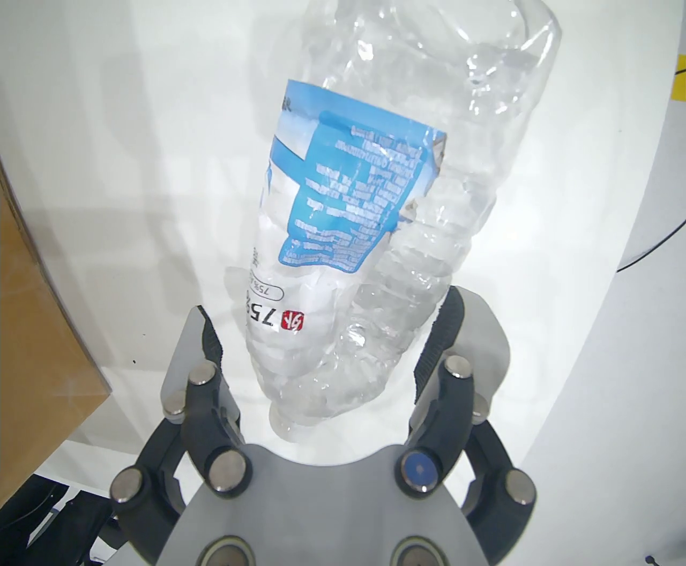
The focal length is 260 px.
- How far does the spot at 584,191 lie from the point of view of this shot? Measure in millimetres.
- roughly 103 mm
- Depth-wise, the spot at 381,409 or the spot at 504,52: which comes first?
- the spot at 504,52
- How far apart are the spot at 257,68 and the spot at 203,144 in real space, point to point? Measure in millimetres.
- roughly 40 mm
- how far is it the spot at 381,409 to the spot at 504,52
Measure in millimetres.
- roughly 189 mm
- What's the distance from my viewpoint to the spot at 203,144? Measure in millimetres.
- roughly 115 mm
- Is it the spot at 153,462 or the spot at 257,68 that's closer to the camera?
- the spot at 153,462
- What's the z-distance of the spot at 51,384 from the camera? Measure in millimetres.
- roughly 161 mm
